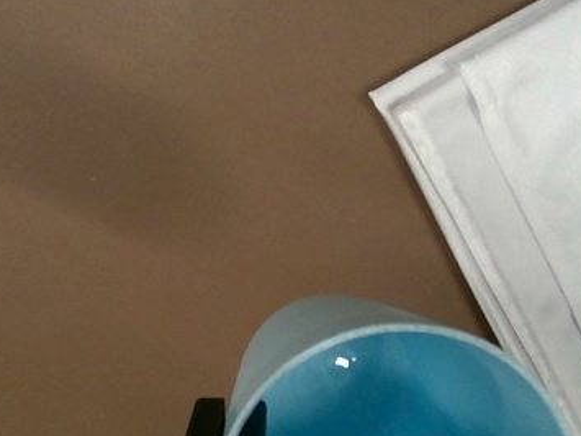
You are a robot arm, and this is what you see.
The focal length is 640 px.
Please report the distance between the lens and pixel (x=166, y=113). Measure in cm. ~32 cm
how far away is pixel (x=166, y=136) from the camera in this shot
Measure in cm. ~33 cm
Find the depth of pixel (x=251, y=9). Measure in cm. ~31 cm
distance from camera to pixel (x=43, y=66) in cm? ~32 cm
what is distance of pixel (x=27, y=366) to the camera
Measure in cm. ~36 cm
